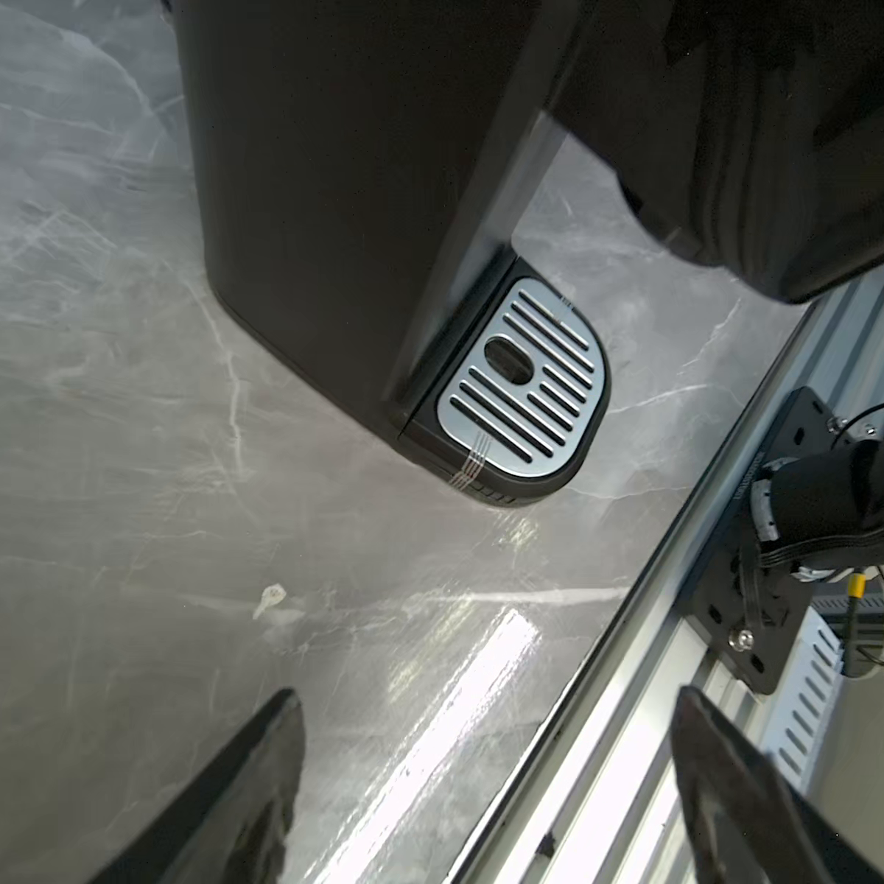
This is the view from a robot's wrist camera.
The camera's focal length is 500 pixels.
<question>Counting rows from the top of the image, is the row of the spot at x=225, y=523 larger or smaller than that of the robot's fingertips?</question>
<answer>The row number is smaller for the spot at x=225, y=523.</answer>
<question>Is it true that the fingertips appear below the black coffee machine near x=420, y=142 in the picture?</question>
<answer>Yes.</answer>
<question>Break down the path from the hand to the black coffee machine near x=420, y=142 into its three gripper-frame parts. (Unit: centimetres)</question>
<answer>For the tool tip to get to the black coffee machine, move it 1.6 centimeters left, 9.3 centimeters up and 6.4 centimeters forward.</answer>
